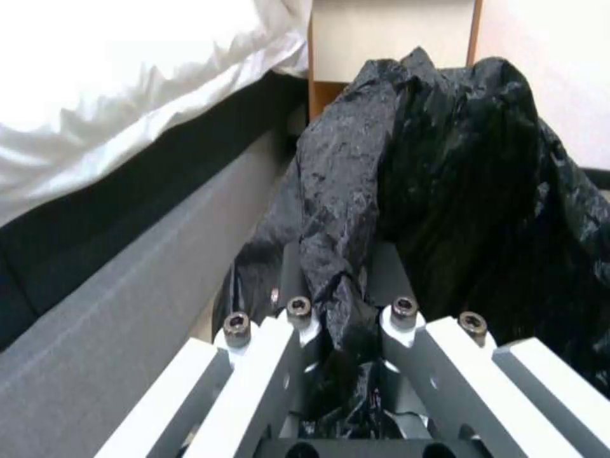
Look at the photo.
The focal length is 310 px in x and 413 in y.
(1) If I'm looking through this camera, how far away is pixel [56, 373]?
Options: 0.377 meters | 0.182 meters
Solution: 0.377 meters
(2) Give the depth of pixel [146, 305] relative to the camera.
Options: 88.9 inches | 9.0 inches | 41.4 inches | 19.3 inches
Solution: 19.3 inches
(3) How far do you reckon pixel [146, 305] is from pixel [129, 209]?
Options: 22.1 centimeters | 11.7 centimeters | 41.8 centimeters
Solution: 11.7 centimeters
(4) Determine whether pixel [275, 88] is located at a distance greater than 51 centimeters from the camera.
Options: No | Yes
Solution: Yes
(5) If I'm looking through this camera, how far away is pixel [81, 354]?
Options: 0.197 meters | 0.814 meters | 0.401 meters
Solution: 0.401 meters
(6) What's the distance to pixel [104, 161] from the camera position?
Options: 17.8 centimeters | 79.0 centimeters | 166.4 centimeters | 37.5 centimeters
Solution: 37.5 centimeters
